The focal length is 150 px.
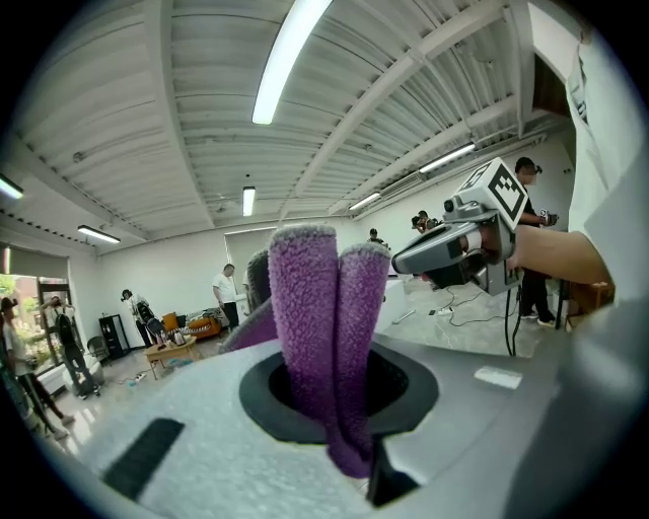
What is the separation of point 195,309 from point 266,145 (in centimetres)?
409.4

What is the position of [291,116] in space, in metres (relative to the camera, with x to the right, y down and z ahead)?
(-0.428, -1.615, 1.370)

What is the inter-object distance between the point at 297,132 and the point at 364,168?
1810 millimetres

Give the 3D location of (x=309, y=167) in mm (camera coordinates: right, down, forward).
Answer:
(-335, -1559, 2467)

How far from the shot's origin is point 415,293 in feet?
10.58

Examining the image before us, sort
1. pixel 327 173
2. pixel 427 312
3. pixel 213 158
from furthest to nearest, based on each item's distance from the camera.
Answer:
pixel 327 173
pixel 427 312
pixel 213 158

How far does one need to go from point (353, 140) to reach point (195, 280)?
4.67 m

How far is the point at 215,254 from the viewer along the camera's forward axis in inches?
140.57

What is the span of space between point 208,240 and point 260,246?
146.5cm

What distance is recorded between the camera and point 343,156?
7.983 ft

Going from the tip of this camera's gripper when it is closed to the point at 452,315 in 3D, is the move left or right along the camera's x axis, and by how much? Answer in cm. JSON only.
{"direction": "right", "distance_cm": 179.7}

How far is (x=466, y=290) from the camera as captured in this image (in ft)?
7.76

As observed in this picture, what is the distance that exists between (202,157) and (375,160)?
9.718 ft

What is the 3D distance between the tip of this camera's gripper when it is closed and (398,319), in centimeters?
261.4

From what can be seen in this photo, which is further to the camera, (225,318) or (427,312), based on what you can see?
(225,318)

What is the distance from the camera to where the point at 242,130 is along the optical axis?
52.85 inches

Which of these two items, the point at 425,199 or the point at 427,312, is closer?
the point at 427,312

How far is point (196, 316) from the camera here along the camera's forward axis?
9.310 ft

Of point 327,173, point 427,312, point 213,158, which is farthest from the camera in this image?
point 327,173

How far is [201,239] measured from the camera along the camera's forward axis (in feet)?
11.11

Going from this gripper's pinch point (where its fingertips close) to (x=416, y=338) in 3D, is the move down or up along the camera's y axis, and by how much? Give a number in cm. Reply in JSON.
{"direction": "down", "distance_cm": 98.8}

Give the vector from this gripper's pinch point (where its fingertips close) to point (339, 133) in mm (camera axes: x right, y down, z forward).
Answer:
(128, -1680, 1594)

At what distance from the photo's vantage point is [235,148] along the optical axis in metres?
1.58

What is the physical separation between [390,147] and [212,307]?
213.31 inches

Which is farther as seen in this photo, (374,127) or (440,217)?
(440,217)

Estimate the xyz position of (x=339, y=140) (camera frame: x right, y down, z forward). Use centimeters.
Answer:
(14.1, -158.4, 179.8)

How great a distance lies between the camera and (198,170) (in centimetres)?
166.2
